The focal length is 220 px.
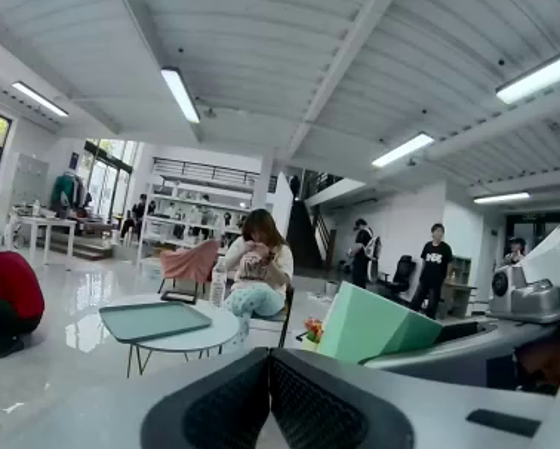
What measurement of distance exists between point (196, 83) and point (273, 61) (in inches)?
45.65

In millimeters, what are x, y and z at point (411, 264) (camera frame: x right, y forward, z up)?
(2915, 4564, -852)

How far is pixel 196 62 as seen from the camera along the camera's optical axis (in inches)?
87.87

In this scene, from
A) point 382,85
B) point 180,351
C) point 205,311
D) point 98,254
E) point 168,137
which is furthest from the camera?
point 168,137

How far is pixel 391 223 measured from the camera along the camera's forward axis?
5.23 m

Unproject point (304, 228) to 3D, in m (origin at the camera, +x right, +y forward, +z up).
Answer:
(0.646, 5.894, -0.113)

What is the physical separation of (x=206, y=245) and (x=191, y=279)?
475 millimetres

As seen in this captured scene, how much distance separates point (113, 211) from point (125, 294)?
3192 millimetres

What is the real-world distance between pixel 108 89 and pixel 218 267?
364.1cm

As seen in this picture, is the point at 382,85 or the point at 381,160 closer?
the point at 382,85

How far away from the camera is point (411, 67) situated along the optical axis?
5.972ft

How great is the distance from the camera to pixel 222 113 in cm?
337.8

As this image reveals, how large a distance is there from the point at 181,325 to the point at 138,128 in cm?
474.5

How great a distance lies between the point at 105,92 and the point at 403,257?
6497 mm

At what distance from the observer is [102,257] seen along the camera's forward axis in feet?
11.65

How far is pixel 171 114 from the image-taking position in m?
3.38

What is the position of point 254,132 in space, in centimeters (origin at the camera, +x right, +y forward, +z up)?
(-46.3, 397.2, 169.6)

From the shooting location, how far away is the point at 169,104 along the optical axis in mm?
3060

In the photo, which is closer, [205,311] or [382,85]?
[205,311]

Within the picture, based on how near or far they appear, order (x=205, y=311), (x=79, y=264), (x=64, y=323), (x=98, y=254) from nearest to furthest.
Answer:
(x=205, y=311) < (x=64, y=323) < (x=79, y=264) < (x=98, y=254)

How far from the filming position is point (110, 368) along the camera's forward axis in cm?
108.4

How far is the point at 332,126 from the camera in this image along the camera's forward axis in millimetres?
3296
